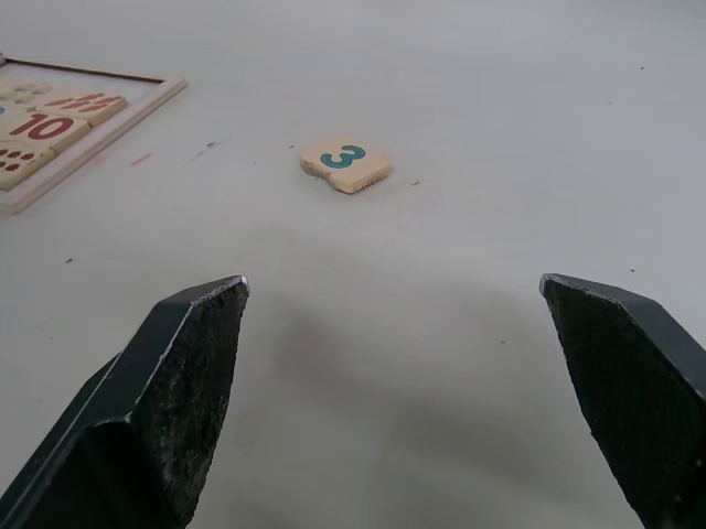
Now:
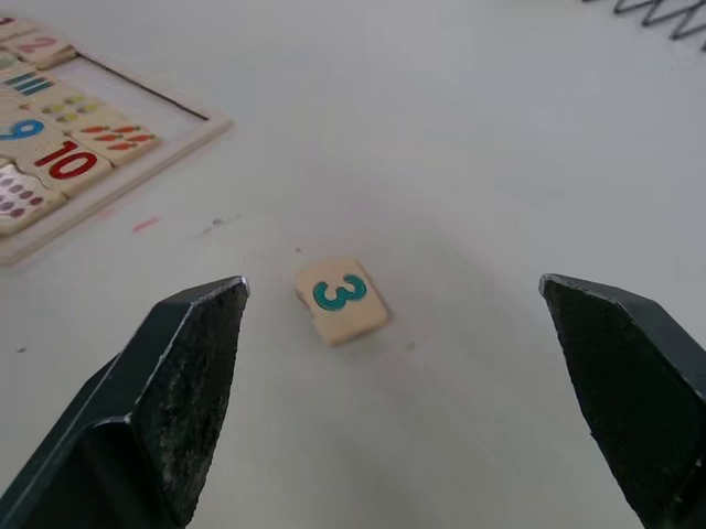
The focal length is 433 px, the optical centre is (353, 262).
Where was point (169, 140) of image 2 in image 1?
[134, 100]
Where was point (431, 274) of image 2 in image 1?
[411, 136]
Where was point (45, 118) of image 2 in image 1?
[2, 103]
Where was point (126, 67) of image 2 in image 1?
[63, 61]
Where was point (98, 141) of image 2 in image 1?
[67, 109]
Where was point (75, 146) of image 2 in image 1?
[45, 115]
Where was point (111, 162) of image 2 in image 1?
[88, 121]
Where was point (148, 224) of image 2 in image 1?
[145, 156]
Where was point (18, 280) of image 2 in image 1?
[37, 216]
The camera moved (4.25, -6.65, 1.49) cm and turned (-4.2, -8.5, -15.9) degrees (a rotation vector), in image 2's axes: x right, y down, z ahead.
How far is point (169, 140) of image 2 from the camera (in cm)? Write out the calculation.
In image 1: (134, 100)
Lens distortion: small
Corrected for the turn = (134, 100) rotated by (4.2, 8.5, 15.9) degrees = (257, 28)
Shift in y = 28 - 140 = -112 px
Pixels from centre = 28 - 262 = -234 px
Depth = (focal length * move down - pixels from centre * move ahead) / shift = (433 * (-6.65) - (-234) * 1.49) / (-112) = (-2879.45 - (-348.66)) / (-112) = -2530.79 / (-112) = 22.6 cm
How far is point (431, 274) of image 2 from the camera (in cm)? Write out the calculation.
In image 1: (411, 136)
Lens distortion: small
Corrected for the turn = (411, 136) rotated by (4.2, 8.5, 15.9) degrees = (519, 127)
Shift in y = 127 - 274 = -147 px
Pixels from centre = 127 - 262 = -135 px
Depth = (focal length * move down - pixels from centre * move ahead) / shift = (433 * (-6.65) - (-135) * 1.49) / (-147) = (-2879.45 - (-201.15)) / (-147) = -2678.3 / (-147) = 18.2 cm
